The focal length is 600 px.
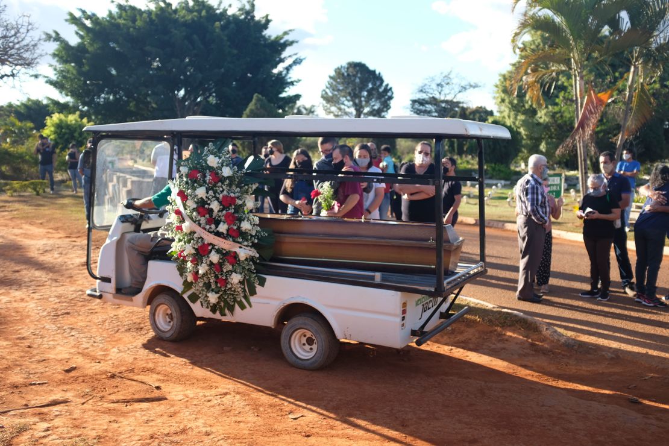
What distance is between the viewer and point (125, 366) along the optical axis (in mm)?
5832

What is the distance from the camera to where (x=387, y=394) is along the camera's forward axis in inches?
203

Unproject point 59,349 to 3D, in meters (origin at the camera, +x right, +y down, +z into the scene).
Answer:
(-2.87, 1.32, 6.31)

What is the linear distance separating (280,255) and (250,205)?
59cm

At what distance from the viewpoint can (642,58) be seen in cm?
1459

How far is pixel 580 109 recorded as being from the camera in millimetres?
16125

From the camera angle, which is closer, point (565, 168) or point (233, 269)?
point (233, 269)

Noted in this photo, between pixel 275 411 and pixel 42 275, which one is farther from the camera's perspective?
pixel 42 275

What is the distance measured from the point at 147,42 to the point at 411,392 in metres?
37.6

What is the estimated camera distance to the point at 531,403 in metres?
4.98

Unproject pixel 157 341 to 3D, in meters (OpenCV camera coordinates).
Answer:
(-1.92, 1.29, 6.57)

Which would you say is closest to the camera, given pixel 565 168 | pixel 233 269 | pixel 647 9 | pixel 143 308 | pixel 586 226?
pixel 233 269

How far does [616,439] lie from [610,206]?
14.7 feet

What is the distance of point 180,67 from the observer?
3797cm

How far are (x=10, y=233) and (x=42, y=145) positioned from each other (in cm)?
869

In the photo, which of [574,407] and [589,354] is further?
[589,354]

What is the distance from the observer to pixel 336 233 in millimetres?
5680

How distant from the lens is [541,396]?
5168 mm

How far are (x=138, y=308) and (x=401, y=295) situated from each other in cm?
412

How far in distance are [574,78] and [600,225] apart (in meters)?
9.63

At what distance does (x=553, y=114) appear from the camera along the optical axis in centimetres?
3516

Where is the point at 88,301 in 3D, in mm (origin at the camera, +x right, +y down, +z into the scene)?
(-3314, 1059, 8133)

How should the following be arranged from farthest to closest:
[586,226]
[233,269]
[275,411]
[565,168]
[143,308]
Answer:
[565,168], [586,226], [143,308], [233,269], [275,411]
